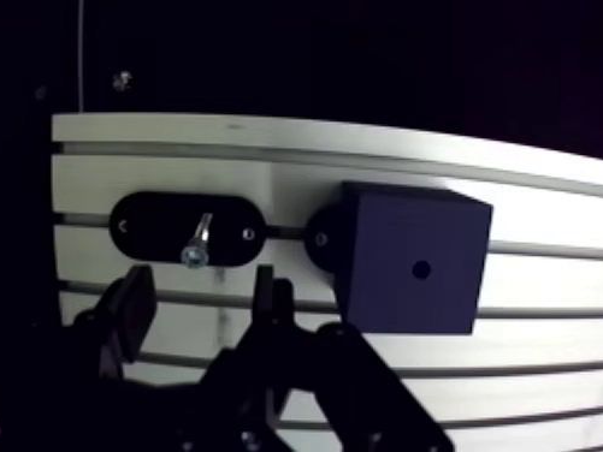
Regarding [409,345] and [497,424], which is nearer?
[409,345]

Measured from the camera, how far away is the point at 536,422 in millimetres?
341

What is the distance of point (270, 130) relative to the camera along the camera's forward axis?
11.34 inches

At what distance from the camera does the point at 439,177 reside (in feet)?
0.980

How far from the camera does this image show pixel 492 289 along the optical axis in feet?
1.030

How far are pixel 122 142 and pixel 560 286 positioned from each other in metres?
0.337

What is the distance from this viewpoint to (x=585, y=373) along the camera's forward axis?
334 mm

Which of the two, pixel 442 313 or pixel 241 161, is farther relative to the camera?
pixel 241 161

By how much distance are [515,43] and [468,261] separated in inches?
6.59

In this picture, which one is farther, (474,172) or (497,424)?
(497,424)

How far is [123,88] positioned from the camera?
0.923 ft

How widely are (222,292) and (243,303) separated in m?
0.019

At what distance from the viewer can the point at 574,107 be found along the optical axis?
0.293 m

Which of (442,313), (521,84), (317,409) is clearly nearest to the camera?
(442,313)

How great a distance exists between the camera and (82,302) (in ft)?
1.009

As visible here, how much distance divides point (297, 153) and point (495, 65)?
152mm

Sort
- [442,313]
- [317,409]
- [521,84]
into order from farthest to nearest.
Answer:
1. [317,409]
2. [521,84]
3. [442,313]

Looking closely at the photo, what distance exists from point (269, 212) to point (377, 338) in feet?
0.387

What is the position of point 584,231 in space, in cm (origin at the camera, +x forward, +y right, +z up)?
(30.8, 21.8, -0.3)

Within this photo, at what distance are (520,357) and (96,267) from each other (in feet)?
1.077

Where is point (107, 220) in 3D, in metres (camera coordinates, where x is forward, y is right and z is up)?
(0.302, -0.135, 0.004)

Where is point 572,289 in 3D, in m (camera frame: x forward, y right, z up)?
(0.317, 0.215, -0.048)

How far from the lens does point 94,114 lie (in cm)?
28.2
